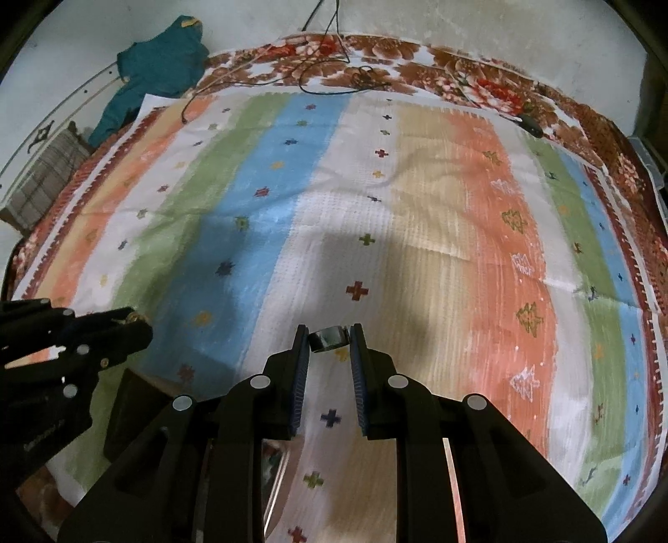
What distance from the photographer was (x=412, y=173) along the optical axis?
309mm

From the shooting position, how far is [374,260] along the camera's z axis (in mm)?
248

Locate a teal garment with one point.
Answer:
(155, 71)

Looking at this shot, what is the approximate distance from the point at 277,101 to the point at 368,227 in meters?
0.39

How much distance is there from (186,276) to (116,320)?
0.15 metres

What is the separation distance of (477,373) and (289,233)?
0.23 meters

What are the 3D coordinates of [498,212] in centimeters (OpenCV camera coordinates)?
(21.3, -7.8, 27.7)

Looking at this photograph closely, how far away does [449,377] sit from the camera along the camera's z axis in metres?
0.19

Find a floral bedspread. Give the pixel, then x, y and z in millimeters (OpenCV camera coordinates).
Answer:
[459,79], at (331, -506, 470)

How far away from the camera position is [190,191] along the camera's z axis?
0.32m

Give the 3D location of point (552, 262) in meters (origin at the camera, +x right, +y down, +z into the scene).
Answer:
(0.281, -0.013, 0.240)

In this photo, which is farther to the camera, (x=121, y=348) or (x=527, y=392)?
(x=527, y=392)

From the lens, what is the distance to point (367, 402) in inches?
2.87

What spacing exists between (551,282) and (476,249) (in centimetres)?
11.6

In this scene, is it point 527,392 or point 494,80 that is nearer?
point 527,392

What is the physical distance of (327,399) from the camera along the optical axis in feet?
0.62

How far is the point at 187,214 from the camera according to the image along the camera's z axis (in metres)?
0.30

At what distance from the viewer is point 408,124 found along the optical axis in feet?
1.25

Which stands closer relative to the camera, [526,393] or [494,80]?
[526,393]

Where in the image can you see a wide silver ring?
(329, 337)
